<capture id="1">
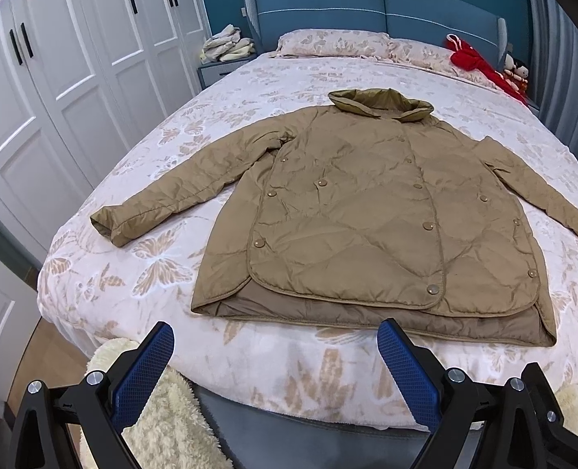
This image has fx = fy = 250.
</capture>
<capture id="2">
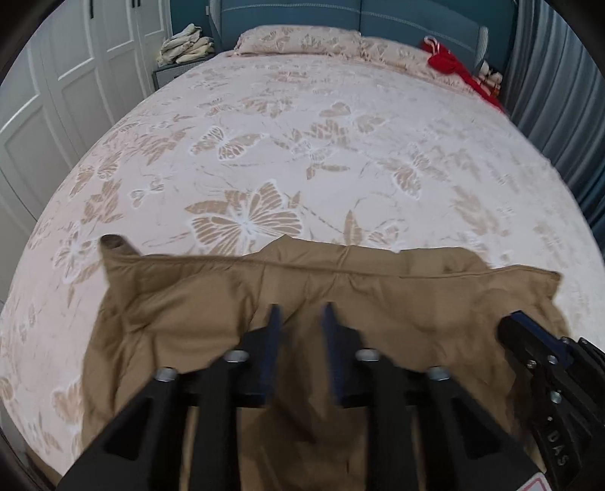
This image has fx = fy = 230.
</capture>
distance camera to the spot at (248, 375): 7 centimeters
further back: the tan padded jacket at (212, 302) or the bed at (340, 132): the bed
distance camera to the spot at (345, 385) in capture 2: 7 centimeters
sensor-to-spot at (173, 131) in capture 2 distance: 38 centimeters
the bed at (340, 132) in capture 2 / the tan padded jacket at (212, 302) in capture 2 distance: 36 centimeters
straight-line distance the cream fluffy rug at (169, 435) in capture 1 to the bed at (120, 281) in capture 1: 23 centimeters
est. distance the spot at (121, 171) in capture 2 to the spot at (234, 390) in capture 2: 44 centimeters
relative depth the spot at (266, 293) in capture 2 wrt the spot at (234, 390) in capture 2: 13 centimeters
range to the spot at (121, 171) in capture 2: 31 centimeters
